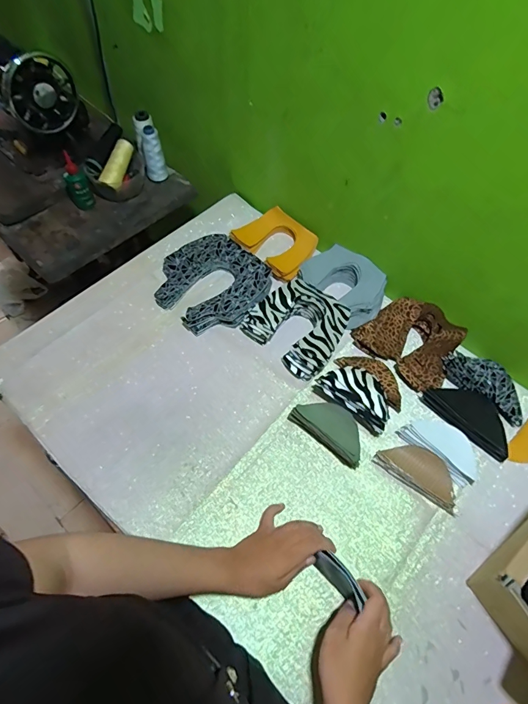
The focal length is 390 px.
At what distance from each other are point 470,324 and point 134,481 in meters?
0.592

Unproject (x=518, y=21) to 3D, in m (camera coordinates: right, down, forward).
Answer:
(0.254, -0.329, 0.389)

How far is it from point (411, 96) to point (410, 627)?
0.673 m

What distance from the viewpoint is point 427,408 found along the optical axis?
634mm

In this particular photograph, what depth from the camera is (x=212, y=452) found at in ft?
1.939

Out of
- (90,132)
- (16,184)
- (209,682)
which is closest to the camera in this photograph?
(209,682)

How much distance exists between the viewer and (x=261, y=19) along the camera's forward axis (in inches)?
22.17

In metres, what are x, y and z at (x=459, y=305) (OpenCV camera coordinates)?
(0.331, -0.078, 0.659)

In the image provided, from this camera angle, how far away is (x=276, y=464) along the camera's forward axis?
0.587 m

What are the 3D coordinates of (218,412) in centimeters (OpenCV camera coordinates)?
(-7.3, 9.8, 62.6)

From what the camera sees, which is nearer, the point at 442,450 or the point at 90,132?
the point at 442,450

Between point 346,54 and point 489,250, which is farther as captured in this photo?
point 489,250

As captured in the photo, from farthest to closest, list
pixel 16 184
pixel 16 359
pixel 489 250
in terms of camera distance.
pixel 16 184
pixel 16 359
pixel 489 250

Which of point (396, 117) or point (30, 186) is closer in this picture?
point (396, 117)

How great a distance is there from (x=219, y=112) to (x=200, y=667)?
86.2 centimetres

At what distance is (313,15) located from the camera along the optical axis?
509 millimetres

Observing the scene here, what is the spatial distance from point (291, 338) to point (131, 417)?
11.78 inches

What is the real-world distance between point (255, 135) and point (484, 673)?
2.891 feet

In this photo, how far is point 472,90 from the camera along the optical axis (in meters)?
0.444

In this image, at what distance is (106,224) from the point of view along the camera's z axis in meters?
0.843

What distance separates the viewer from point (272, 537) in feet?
1.638

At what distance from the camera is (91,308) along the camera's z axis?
0.701 m

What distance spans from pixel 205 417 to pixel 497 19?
23.43 inches
